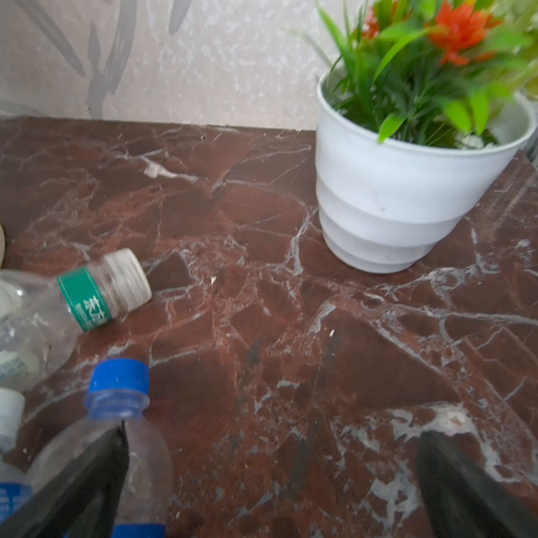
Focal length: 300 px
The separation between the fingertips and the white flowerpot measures 0.146 m.
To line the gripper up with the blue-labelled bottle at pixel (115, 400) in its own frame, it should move 0.074 m left and 0.034 m down.
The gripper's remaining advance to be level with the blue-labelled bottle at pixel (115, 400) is 0.047 m.
